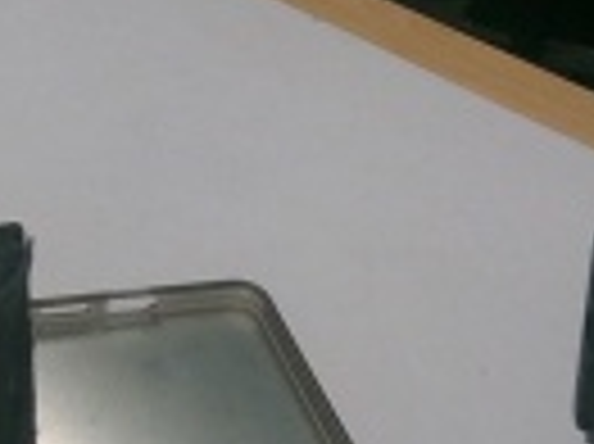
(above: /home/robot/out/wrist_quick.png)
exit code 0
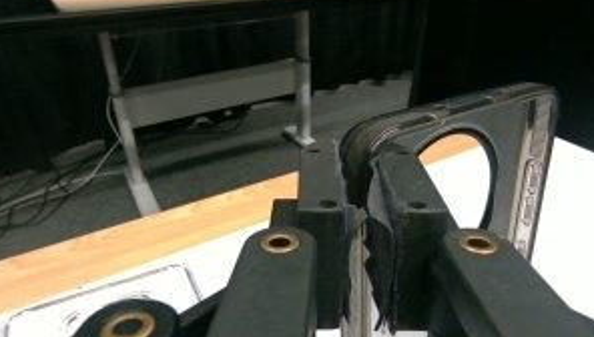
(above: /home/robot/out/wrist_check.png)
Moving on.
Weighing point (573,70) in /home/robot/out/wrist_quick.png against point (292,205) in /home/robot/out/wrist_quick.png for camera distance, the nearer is point (292,205) in /home/robot/out/wrist_quick.png.
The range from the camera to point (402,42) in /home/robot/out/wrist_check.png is 2644 millimetres.
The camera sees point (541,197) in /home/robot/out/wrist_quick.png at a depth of 378 millimetres.
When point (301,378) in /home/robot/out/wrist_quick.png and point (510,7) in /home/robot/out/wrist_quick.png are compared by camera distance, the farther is point (510,7) in /home/robot/out/wrist_quick.png.
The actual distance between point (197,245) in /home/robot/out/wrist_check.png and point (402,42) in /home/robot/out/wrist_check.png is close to 2498 millimetres.
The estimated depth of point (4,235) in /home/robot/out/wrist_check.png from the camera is 1529 millimetres.
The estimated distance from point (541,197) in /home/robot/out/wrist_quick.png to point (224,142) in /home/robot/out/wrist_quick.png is 121 millimetres.
